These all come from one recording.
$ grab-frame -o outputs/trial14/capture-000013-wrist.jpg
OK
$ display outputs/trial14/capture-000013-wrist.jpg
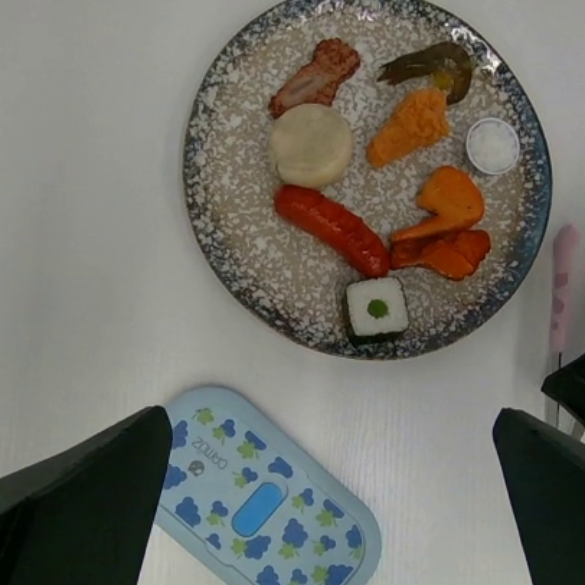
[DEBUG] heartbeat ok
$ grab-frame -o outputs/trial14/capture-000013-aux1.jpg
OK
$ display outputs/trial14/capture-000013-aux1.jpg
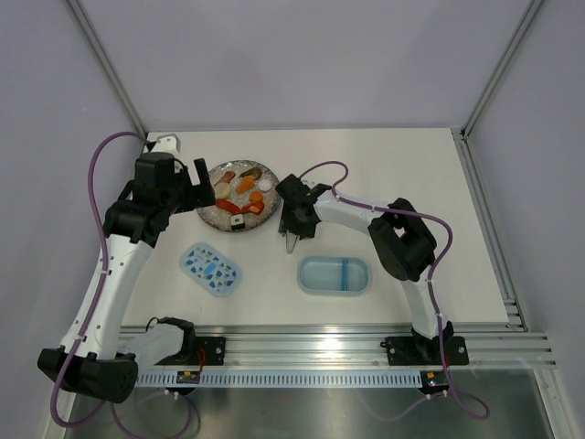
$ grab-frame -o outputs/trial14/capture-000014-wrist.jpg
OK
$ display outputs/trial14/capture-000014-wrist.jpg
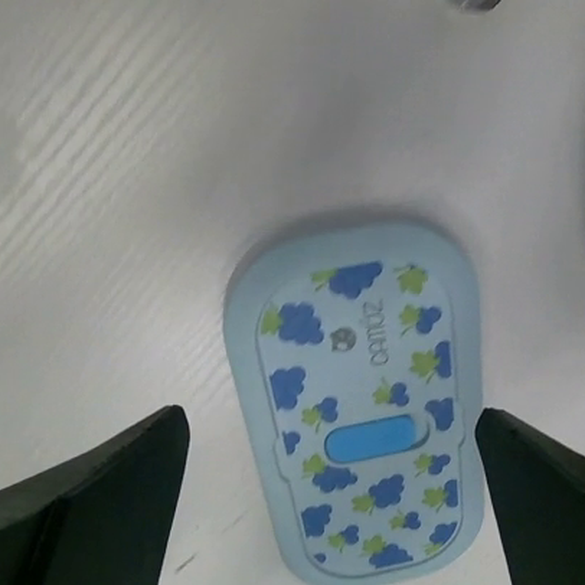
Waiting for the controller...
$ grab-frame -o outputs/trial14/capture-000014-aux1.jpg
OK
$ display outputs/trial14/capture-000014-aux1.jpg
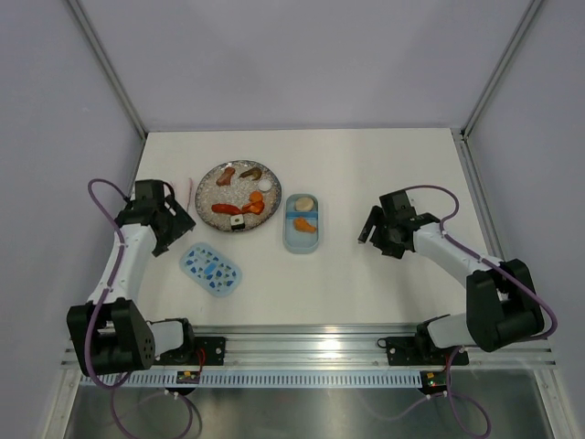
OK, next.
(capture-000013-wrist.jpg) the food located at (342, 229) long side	9.2 centimetres
